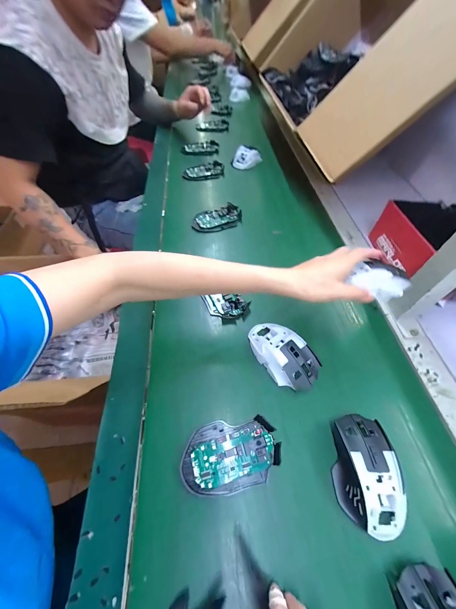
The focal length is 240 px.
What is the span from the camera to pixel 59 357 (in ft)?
1.775

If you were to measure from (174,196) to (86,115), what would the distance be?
0.924ft

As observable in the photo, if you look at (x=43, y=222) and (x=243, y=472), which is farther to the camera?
(x=43, y=222)

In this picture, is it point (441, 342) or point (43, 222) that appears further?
point (43, 222)

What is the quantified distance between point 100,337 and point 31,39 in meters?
0.654

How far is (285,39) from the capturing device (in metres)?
0.736

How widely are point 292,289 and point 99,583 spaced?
1.150 feet

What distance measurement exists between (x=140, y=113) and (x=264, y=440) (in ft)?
3.702

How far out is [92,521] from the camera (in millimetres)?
251

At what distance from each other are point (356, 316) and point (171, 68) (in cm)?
158.8

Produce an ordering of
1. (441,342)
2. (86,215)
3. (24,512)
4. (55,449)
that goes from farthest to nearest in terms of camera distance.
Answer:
(55,449) → (86,215) → (441,342) → (24,512)

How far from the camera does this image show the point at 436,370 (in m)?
0.364

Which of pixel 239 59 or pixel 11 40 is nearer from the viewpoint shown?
pixel 11 40

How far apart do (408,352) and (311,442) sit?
0.720ft

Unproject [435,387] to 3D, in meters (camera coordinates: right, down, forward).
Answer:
(0.303, 0.122, 0.349)

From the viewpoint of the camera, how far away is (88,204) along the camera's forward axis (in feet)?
2.595

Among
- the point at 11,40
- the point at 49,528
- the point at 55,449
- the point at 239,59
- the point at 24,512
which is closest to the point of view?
the point at 24,512

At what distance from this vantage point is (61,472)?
894 mm

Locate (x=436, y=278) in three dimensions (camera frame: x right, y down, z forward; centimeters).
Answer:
(29.2, -3.6, 33.5)

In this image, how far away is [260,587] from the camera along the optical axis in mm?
225

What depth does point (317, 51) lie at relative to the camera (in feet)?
2.462

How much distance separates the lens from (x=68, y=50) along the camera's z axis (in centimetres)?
55.7

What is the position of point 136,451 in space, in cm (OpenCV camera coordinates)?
(-11.1, 17.9, 29.1)
